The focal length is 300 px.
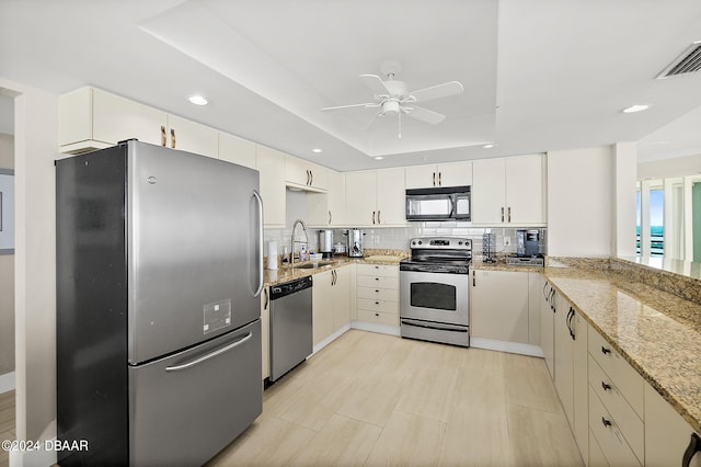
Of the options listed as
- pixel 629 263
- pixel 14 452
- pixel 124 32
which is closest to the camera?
pixel 124 32

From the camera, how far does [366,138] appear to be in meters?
3.45

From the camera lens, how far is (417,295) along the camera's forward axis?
3.60 m

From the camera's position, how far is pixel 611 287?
2.08 metres

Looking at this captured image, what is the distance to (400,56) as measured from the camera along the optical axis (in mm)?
1780

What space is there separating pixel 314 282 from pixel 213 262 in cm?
154

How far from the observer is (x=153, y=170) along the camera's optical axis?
4.75 feet

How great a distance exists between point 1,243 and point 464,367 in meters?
4.24

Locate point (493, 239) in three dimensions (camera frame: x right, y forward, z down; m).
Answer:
(1.82, 3.85, 0.08)

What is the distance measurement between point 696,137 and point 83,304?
228 inches

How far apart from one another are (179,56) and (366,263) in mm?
2936

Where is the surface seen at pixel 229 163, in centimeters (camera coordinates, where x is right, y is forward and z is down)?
(-73, 181, -42)

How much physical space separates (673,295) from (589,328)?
2.71 feet

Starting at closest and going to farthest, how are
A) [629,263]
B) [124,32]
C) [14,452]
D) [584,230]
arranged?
[124,32] < [14,452] < [629,263] < [584,230]

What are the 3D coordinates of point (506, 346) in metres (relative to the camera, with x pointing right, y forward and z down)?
(1.69, 3.27, 1.23)

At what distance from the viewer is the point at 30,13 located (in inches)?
45.9

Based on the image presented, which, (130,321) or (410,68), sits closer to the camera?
(130,321)

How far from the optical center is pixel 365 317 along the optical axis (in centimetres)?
393

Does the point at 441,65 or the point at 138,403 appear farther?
the point at 441,65

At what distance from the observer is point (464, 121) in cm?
287

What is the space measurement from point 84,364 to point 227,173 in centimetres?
126

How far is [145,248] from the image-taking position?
4.59 feet

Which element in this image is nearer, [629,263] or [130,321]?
[130,321]
